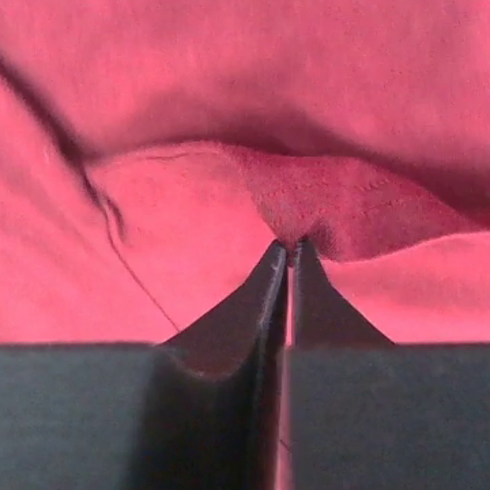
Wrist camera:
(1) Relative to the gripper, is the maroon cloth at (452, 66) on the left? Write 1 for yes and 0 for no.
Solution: 0
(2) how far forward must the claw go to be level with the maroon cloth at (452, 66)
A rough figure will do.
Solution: 0.05m.
